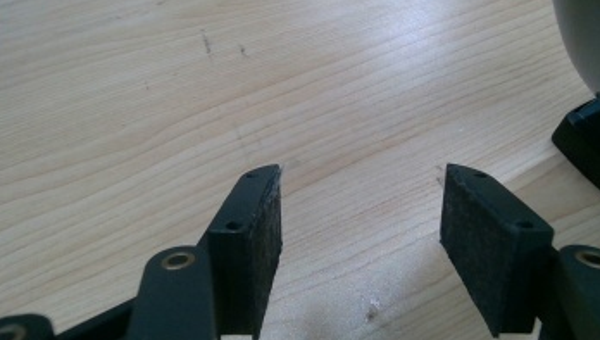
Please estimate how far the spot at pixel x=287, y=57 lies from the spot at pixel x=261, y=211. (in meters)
Approx. 0.173 m.
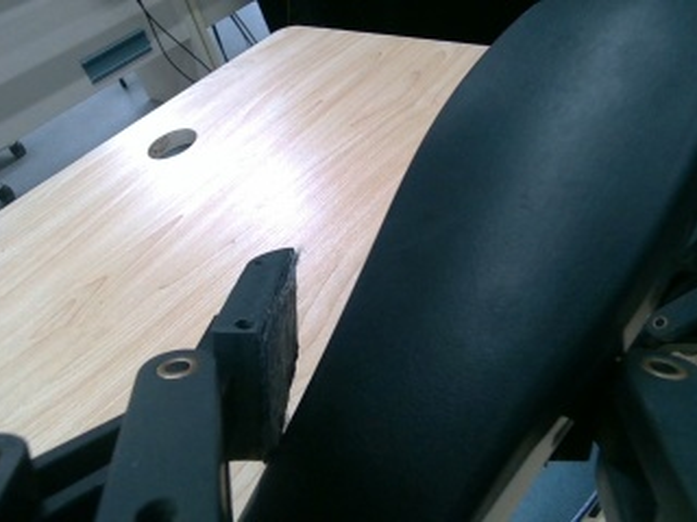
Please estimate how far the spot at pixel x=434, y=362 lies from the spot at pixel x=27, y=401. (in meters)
Approx. 0.298 m.
